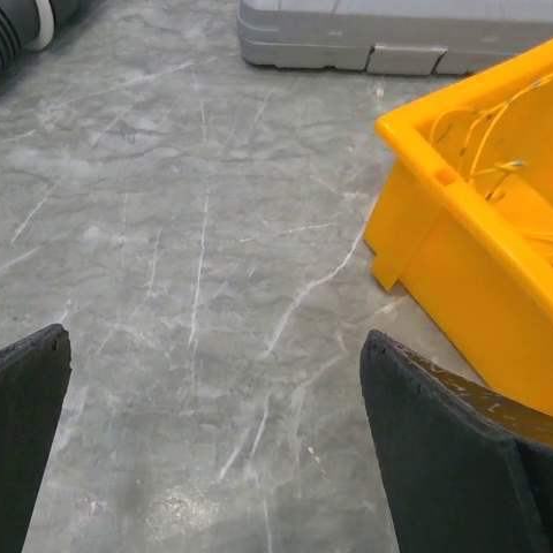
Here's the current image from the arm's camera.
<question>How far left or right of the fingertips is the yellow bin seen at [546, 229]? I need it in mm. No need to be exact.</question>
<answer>166 millimeters right.</answer>
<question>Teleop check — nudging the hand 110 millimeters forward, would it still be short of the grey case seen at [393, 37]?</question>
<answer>yes</answer>
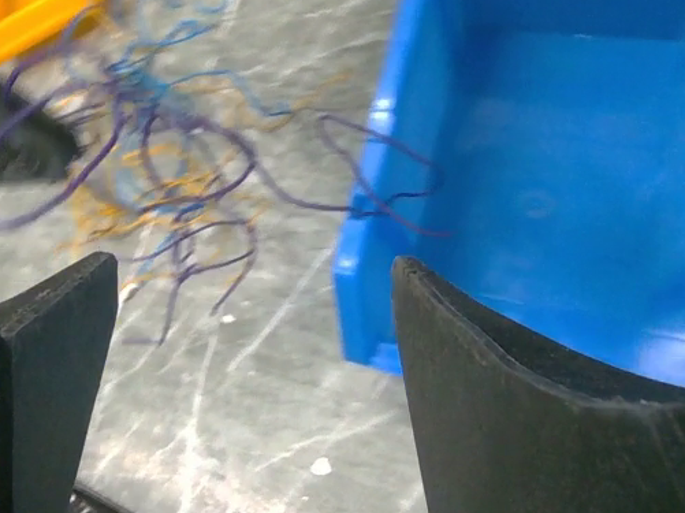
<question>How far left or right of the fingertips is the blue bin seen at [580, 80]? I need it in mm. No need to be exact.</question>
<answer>189 millimeters right.</answer>
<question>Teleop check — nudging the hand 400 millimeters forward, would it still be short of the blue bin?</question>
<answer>no</answer>
